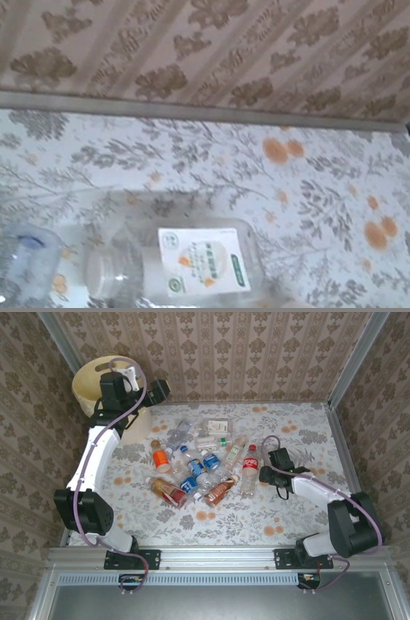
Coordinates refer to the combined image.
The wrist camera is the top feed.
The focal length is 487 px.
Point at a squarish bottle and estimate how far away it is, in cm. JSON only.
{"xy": [191, 258], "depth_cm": 43.6}
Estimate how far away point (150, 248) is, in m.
0.42
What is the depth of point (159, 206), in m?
0.51
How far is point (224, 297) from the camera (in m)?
0.43
